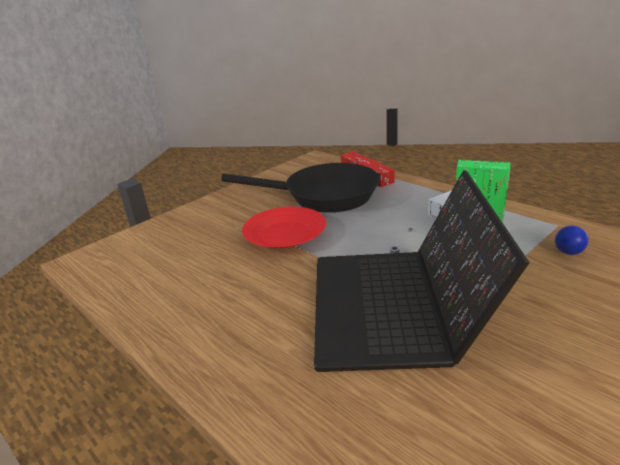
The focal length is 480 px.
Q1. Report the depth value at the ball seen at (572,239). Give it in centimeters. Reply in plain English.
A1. Somewhere near 88.4 centimeters.

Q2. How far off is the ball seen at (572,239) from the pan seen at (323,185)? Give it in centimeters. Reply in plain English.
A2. Somewhere around 62.2 centimeters.

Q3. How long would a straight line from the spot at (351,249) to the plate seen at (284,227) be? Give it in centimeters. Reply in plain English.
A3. Around 18.3 centimeters, point to point.

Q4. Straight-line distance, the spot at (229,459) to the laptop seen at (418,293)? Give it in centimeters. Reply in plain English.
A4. Around 40.9 centimeters, point to point.

